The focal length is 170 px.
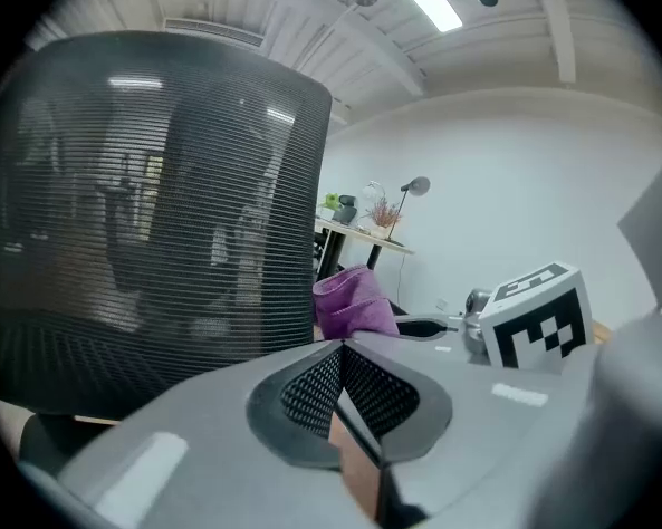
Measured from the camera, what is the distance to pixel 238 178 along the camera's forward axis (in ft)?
0.394

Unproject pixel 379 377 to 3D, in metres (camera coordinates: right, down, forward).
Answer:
(0.024, 0.057, 0.074)

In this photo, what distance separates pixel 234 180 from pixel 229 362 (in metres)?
0.148

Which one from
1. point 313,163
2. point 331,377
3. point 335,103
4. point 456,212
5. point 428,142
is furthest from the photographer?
point 335,103

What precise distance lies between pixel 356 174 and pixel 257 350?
9.533 feet

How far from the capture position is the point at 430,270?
1.495m

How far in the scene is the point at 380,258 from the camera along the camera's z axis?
203.7 cm

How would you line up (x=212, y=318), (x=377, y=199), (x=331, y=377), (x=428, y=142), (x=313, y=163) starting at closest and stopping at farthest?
1. (x=331, y=377)
2. (x=212, y=318)
3. (x=313, y=163)
4. (x=377, y=199)
5. (x=428, y=142)

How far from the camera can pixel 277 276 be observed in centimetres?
13.8

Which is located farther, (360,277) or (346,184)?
(346,184)

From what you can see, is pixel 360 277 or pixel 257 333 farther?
pixel 360 277

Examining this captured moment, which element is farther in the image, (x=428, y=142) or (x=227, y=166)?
(x=428, y=142)

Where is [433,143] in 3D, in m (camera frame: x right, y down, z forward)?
(1.147, -1.369, 1.459)

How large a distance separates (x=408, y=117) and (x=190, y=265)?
279.7 centimetres

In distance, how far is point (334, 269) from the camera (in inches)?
45.67

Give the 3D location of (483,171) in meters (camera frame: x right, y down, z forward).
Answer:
(1.375, -0.842, 1.068)

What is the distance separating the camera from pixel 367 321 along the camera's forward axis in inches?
6.37

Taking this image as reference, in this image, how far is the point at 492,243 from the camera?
41.02 inches

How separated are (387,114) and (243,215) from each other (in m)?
3.071

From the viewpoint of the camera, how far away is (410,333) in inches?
6.81

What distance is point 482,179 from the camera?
1087 mm

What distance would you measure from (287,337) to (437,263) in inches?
65.89

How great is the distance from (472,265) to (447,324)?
1.499m
